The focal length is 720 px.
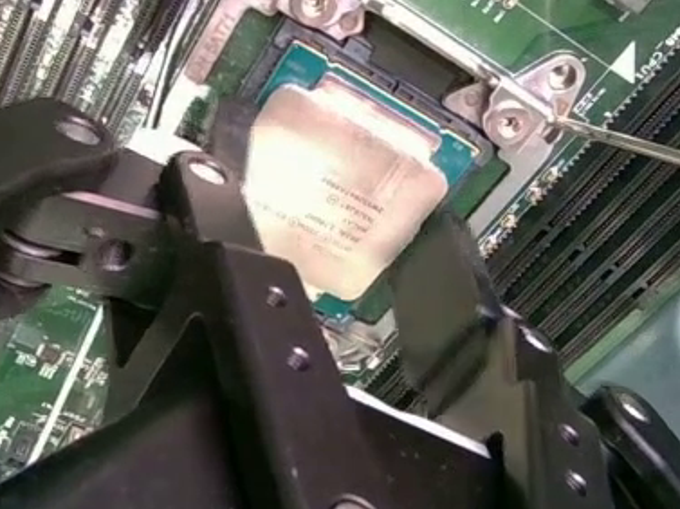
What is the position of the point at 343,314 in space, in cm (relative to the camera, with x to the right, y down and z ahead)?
(0.1, 1.4, 17.3)

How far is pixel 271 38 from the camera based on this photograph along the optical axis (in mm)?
138

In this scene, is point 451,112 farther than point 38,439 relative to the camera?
No

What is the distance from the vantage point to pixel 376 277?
163 millimetres

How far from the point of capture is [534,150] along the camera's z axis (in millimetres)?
154

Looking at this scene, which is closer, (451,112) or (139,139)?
(139,139)

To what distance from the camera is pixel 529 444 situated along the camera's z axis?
0.091 metres

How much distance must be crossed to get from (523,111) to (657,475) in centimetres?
7.1

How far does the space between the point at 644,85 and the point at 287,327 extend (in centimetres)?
10.5

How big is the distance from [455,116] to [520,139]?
0.014m

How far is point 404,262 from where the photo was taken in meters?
0.158

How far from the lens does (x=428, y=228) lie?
155mm

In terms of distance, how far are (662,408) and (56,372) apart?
0.150m

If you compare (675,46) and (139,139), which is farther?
(675,46)

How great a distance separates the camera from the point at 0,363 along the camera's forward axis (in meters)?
0.183

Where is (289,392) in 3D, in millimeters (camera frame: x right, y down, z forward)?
(-5, 14, 73)

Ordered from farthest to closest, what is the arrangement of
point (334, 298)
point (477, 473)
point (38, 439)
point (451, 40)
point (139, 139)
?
point (38, 439), point (334, 298), point (451, 40), point (139, 139), point (477, 473)

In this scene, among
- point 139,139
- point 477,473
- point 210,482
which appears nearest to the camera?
point 210,482

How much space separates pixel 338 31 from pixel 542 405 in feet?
0.255

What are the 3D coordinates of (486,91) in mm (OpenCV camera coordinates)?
(29, -33, 145)

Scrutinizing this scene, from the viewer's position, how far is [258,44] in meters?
0.139

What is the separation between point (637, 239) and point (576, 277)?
0.016m

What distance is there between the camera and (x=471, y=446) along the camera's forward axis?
0.313 feet
